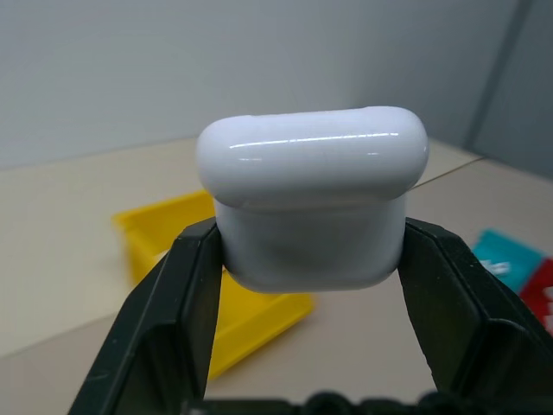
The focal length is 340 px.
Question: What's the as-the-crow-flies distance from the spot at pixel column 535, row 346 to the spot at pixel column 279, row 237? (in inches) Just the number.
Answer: 2.1

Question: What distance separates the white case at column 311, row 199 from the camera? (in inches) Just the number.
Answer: 2.9

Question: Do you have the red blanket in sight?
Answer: nope

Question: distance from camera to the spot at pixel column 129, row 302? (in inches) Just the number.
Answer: 2.5

